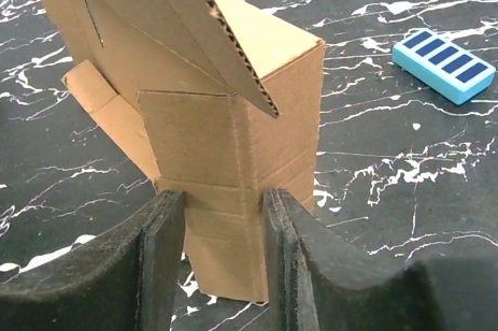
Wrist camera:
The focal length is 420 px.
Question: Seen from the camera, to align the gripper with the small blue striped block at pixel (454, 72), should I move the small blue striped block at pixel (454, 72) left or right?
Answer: left

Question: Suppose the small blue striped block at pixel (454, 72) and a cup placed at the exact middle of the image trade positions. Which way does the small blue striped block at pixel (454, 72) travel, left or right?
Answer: left

